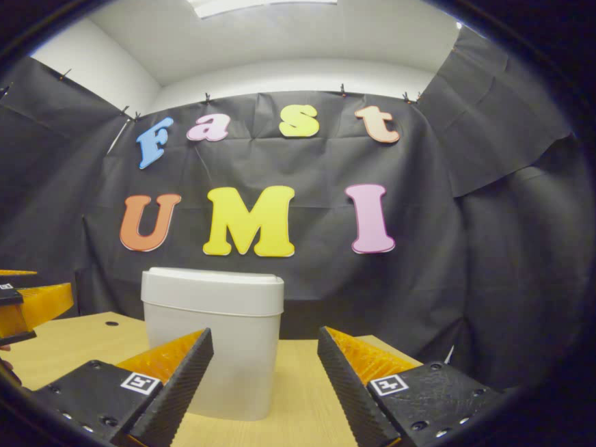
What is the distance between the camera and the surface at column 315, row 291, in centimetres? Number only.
72.9
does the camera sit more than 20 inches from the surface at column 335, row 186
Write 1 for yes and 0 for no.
1
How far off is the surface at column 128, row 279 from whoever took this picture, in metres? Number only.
0.707
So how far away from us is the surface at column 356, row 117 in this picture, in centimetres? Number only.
93.9
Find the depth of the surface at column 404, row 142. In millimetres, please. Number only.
848
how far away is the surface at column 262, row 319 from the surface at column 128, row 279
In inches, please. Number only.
33.6
